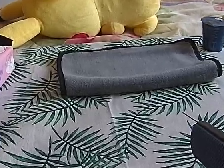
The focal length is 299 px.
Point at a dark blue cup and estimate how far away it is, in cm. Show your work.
Location: (213, 34)
Opposite edges: (215, 16), (215, 52)
Size in the image = 52 − 16 = 36 px
True size ≈ 7.9 cm
Distance from the camera = focal length × true size ÷ size in the image = 299 × 7.9 ÷ 36 = 65.6 cm
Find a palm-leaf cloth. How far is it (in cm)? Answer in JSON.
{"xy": [94, 150], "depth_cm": 35.9}
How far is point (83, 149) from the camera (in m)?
0.360
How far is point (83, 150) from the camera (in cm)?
35.8
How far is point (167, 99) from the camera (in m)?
0.456
